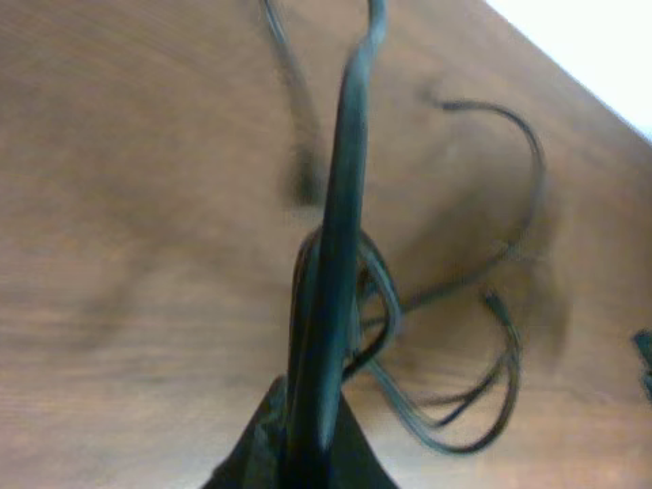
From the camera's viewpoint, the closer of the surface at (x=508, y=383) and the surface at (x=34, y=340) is the surface at (x=34, y=340).
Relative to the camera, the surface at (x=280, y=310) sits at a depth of 11.9 in.
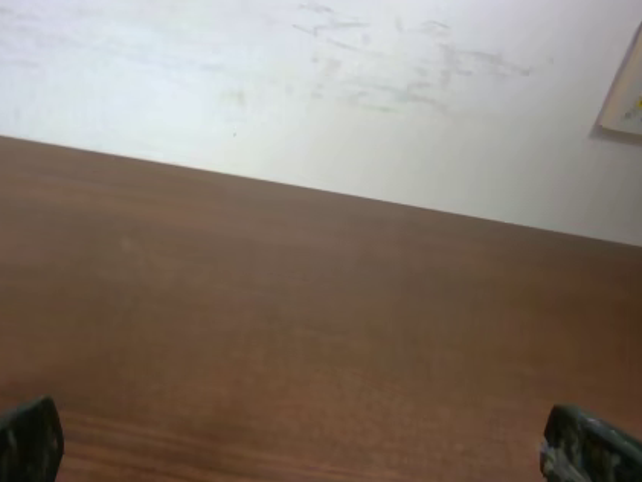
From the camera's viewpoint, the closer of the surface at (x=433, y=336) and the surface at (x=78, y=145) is the surface at (x=433, y=336).
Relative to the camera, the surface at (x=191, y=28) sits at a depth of 21.2 in.
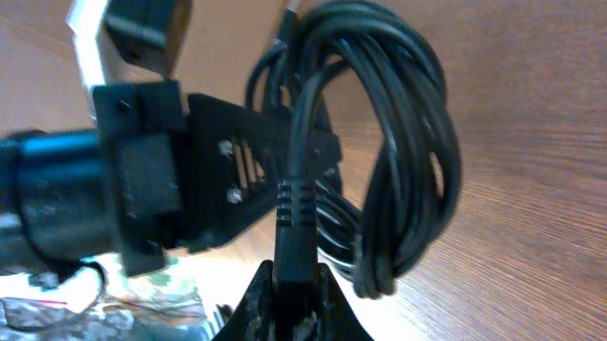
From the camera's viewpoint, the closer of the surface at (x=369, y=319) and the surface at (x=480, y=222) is the surface at (x=480, y=222).
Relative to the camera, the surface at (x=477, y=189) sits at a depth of 9.3 in.
